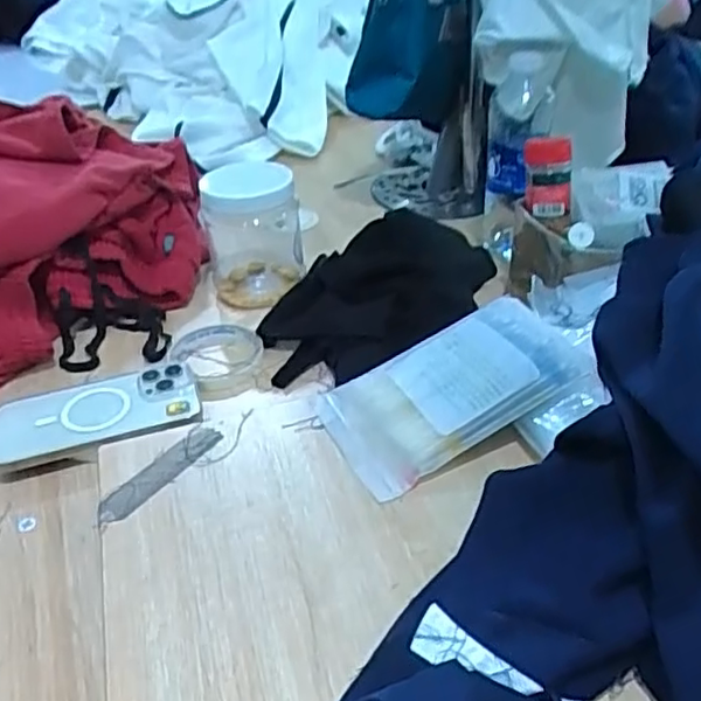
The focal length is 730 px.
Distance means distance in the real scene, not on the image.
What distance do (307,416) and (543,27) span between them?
45.9 centimetres

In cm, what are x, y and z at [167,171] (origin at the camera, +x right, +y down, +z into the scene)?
(-19.4, -19.0, 77.6)

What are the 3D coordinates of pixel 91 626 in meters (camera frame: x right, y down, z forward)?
(-0.161, 0.172, 0.457)

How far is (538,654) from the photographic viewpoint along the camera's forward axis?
36.0 centimetres

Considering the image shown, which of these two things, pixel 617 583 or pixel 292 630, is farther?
pixel 292 630

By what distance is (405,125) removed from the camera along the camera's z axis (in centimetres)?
104.6

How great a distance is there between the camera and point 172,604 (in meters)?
0.42

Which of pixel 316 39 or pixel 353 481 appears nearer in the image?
pixel 353 481

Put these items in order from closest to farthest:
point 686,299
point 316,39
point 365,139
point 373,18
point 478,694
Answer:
1. point 478,694
2. point 686,299
3. point 373,18
4. point 365,139
5. point 316,39

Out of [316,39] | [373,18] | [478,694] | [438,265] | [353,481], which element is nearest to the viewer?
[478,694]

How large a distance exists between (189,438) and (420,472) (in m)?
0.17

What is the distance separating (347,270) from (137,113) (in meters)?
0.64

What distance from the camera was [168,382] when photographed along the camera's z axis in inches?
24.14

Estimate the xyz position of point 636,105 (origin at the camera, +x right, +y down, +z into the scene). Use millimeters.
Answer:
(322, -276, 826)

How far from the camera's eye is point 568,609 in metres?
0.37

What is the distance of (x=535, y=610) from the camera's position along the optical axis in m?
0.37

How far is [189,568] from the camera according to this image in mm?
436

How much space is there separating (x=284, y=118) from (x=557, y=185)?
0.55 meters

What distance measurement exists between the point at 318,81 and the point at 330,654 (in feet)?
2.97

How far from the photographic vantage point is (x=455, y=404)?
1.632 ft

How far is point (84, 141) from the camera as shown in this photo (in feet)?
2.44

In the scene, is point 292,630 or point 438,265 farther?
point 438,265

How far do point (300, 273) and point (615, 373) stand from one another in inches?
16.22
